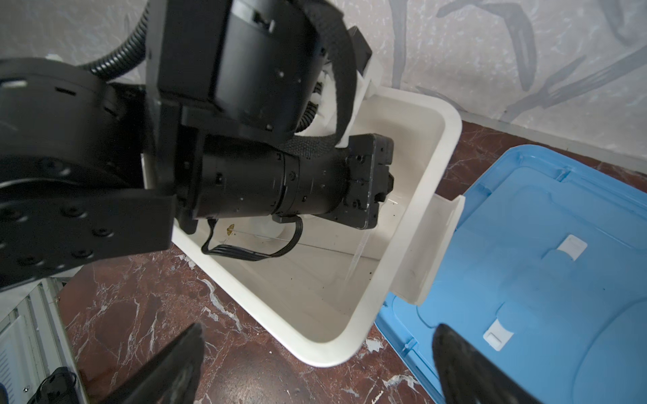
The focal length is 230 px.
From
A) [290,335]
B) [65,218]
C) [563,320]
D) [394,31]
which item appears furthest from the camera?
[394,31]

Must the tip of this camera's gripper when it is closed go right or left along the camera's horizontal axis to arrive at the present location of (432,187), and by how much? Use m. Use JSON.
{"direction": "right", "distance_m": 0.094}

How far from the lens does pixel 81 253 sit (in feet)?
0.28

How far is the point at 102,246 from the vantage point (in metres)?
0.09

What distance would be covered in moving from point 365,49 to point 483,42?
0.27 meters

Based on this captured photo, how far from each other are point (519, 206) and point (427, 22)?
0.29 meters

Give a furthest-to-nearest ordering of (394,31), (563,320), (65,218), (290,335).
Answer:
(394,31)
(563,320)
(290,335)
(65,218)

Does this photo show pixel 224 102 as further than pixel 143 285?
No

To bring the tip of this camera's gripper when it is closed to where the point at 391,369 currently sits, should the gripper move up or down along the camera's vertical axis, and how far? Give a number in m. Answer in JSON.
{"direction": "down", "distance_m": 0.139}

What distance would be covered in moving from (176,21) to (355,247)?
1.042 feet

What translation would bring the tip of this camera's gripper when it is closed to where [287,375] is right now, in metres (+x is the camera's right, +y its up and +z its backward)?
(-0.035, -0.164, -0.209)

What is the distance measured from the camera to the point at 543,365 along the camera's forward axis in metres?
0.24

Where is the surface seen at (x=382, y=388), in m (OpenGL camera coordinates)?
(0.081, -0.207, -0.272)

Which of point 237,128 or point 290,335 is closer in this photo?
point 237,128

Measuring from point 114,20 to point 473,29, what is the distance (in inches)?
23.93

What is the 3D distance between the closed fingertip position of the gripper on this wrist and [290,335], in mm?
78

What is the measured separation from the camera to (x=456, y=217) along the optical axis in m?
0.19

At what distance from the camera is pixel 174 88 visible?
83 millimetres

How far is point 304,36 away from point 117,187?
0.287ft

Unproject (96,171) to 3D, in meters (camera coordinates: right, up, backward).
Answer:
(-0.076, 0.011, -0.079)

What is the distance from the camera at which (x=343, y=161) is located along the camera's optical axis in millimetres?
175

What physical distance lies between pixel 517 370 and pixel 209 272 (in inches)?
13.07

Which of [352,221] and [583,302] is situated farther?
[583,302]

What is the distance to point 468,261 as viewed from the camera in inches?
11.72

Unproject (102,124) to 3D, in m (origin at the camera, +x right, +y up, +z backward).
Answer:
(-0.086, 0.030, -0.093)

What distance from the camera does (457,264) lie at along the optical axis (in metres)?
0.30

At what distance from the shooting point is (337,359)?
0.15 m
